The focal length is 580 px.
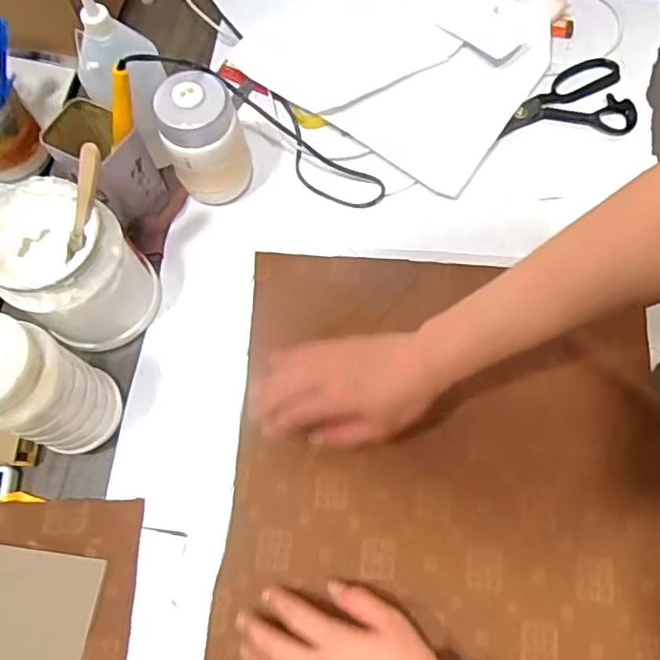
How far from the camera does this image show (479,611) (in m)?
0.489

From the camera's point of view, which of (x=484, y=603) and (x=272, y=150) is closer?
(x=484, y=603)

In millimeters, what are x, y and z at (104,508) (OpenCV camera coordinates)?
(-203, 161, 525)

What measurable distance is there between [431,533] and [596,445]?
170mm

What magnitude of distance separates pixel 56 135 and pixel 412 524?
1.591ft

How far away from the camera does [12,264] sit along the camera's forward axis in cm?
49.3

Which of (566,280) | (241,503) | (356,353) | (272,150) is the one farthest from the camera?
(272,150)

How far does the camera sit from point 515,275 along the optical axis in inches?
16.15

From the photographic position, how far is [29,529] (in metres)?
0.506

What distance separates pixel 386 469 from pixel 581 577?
18.4cm

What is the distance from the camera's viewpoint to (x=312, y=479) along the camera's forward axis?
530 mm

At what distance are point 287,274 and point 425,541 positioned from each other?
28.3 centimetres

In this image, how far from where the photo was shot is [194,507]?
0.528 metres

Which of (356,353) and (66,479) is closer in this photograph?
(356,353)

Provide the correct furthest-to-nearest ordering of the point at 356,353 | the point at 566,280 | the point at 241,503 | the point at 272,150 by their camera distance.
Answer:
the point at 272,150
the point at 241,503
the point at 356,353
the point at 566,280

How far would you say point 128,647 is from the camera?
49.1cm

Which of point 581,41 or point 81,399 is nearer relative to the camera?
point 81,399

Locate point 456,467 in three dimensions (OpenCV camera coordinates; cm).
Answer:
(11.5, 12.6, 53.2)

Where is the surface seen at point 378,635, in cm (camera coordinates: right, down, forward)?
(3.5, 22.1, 42.3)

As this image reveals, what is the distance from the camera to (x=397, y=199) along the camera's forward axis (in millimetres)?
622

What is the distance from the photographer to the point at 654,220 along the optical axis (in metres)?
0.345

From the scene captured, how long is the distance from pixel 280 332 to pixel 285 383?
92 mm

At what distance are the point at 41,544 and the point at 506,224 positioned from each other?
1.758 feet
